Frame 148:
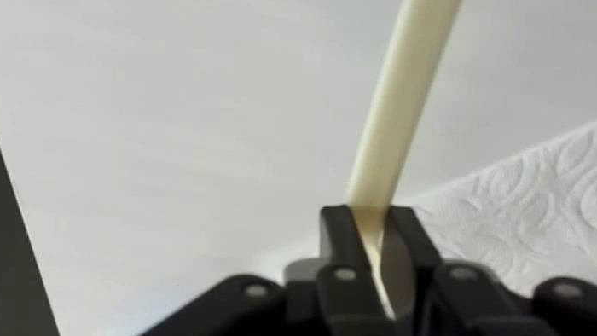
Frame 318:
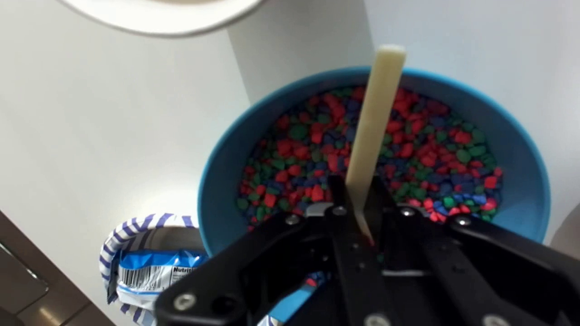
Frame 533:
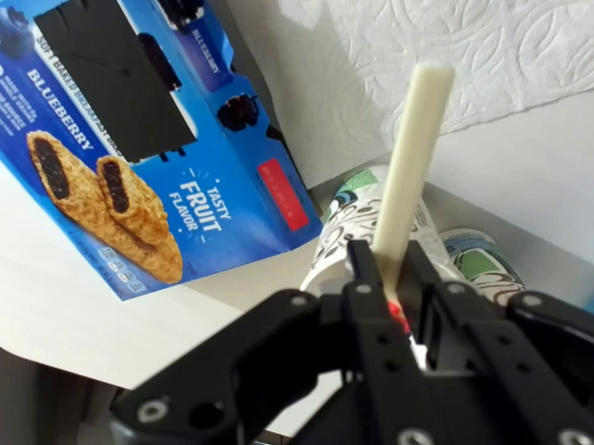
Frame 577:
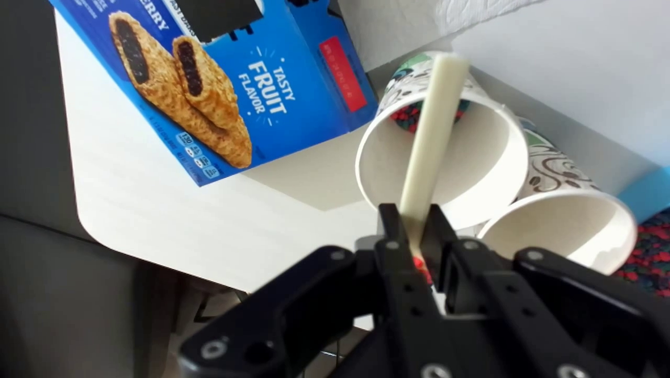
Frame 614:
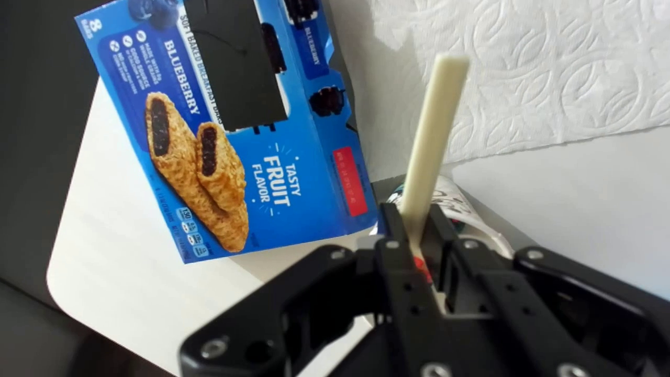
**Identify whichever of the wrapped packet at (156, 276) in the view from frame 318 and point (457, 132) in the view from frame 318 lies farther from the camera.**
The wrapped packet at (156, 276) in the view from frame 318.

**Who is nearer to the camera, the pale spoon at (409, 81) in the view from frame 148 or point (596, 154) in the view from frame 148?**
The pale spoon at (409, 81) in the view from frame 148.

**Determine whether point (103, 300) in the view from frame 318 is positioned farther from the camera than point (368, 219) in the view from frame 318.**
Yes.

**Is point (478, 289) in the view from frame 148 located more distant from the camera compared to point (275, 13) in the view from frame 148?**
No.

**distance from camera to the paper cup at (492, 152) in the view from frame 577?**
23.3 cm.

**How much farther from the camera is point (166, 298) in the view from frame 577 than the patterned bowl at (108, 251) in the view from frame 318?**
115.2 cm.

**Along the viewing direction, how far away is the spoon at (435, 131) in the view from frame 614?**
13.7 cm.

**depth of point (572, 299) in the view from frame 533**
35.1 cm.

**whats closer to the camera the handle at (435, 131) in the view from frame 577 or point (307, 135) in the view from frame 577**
The handle at (435, 131) in the view from frame 577.

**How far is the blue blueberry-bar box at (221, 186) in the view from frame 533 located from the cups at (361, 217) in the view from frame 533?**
9.0 cm.

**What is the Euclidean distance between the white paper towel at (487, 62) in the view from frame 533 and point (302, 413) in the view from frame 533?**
37.2 cm.

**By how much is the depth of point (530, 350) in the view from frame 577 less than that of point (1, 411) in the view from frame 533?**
94.7 cm.

